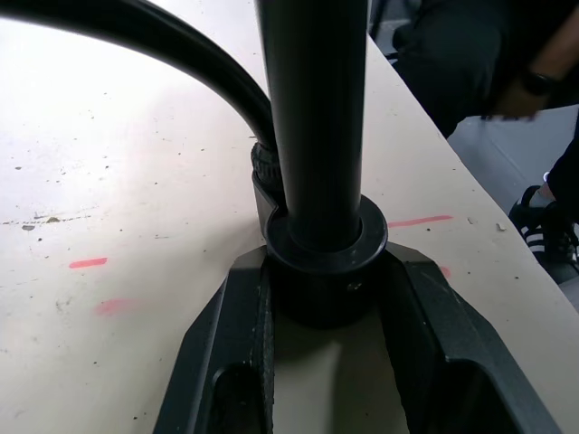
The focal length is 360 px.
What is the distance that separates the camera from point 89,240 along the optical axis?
11.0 centimetres

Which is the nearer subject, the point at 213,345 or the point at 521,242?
the point at 213,345

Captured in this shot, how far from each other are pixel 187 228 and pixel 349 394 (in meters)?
0.067

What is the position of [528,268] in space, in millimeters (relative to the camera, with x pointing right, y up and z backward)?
(65, -14, -98)

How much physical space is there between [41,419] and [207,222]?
0.062m

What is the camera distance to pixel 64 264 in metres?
0.105

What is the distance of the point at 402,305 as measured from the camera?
0.232ft

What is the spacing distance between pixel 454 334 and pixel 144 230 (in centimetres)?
9.2

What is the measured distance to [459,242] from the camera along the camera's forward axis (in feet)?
0.347

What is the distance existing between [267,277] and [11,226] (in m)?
0.094

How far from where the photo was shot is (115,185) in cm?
12.6

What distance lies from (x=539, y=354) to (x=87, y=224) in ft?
0.431

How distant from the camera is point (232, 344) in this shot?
6.0cm

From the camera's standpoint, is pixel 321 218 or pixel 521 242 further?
pixel 521 242

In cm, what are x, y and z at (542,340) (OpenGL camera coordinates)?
(6.0, -2.9, -8.5)

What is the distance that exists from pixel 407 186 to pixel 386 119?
40 mm

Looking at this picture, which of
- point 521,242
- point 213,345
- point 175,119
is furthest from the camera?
point 175,119

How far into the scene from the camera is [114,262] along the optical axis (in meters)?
0.105

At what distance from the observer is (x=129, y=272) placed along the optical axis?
10.2 cm

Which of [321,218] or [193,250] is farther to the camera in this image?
[193,250]

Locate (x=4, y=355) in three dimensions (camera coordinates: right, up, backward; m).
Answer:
(-0.071, -0.034, -0.087)

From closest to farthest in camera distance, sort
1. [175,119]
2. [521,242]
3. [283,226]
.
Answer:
[283,226]
[521,242]
[175,119]

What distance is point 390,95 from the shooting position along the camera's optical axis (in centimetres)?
16.0
